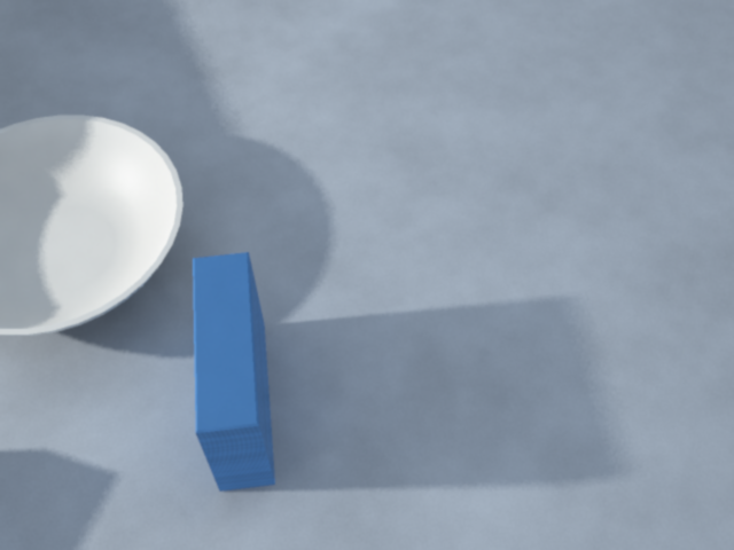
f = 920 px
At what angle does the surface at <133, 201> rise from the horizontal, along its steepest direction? 34°
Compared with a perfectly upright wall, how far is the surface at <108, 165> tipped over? 46°
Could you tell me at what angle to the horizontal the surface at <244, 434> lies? 90°
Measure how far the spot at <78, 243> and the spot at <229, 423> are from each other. 16 centimeters
